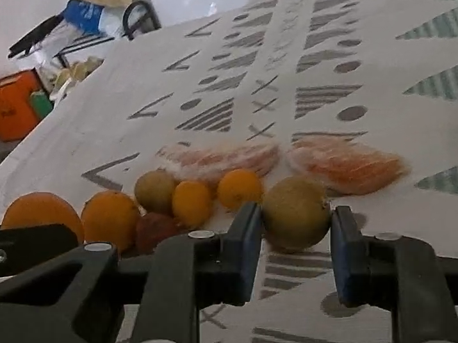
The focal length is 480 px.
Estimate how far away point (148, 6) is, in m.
1.908
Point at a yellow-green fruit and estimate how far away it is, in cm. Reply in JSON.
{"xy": [294, 207], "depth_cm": 12.4}
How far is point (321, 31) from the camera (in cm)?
42.9
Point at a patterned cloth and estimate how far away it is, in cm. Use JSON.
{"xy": [380, 60], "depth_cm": 34.5}
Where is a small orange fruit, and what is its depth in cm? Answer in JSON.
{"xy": [241, 187], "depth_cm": 25.0}
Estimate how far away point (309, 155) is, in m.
0.253
